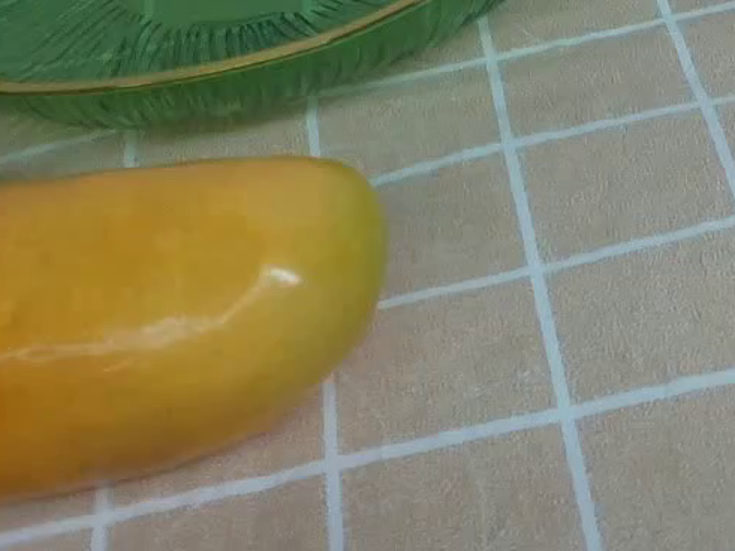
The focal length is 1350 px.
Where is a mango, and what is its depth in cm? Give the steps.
Pixel: (78, 322)
Endpoints: (58, 179), (93, 482)
Apparent span = sqrt((93 - 58)^2 + (482 - 179)^2) = 305 px
Physical span: about 6.0 cm
Depth = focal length * physical span / apparent span = 1350 * 6.0 / 305 = 26.6 cm
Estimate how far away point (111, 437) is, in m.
0.256
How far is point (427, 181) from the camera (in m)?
0.331
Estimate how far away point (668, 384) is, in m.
0.274
